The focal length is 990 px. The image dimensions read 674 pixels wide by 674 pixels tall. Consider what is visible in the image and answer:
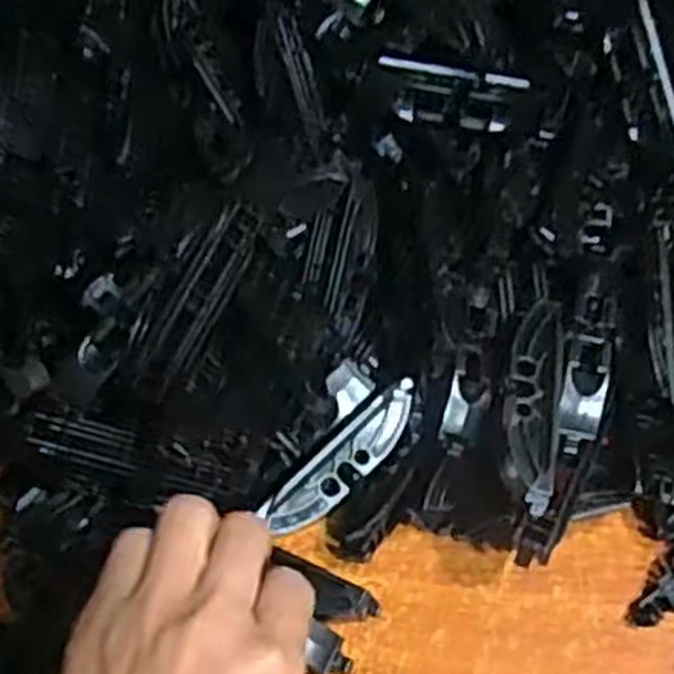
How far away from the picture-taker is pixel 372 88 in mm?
405

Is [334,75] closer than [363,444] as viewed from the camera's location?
No

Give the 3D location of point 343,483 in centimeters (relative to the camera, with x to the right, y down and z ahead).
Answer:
(0.3, 5.3, 35.5)

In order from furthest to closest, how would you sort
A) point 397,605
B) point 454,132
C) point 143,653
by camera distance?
point 454,132
point 397,605
point 143,653

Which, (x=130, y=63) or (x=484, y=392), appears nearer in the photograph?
(x=484, y=392)

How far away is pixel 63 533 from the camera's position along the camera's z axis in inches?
13.47

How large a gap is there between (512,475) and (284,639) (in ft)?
0.347

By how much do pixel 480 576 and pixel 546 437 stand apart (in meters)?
0.064

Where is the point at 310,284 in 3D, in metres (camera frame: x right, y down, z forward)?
(-0.010, -0.019, 0.376)

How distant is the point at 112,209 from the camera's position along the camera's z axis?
0.412 meters

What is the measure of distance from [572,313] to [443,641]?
127 millimetres

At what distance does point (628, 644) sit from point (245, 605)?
5.92 inches

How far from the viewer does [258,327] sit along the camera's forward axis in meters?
0.359

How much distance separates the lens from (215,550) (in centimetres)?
29.4

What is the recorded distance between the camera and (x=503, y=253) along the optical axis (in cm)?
37.1

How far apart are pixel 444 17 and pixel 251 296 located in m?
0.140

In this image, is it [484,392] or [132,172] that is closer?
[484,392]

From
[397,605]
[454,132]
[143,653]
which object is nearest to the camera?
[143,653]

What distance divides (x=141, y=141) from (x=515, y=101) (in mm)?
152

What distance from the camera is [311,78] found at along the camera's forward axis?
1.345ft

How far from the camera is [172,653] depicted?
0.861 feet

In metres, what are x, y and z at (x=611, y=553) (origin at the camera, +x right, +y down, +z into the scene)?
(0.104, 0.082, 0.365)

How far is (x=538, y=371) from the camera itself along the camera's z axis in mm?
346
